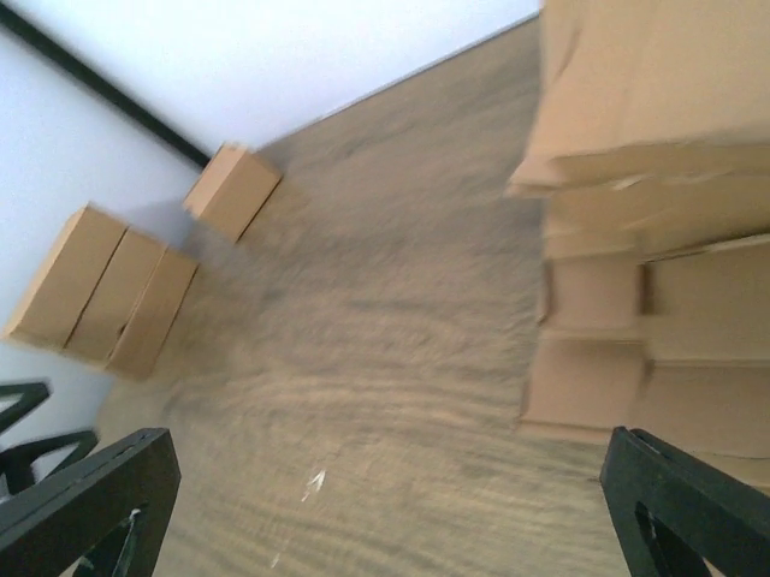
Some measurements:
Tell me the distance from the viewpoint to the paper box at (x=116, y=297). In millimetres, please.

601

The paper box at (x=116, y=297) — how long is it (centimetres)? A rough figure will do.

18

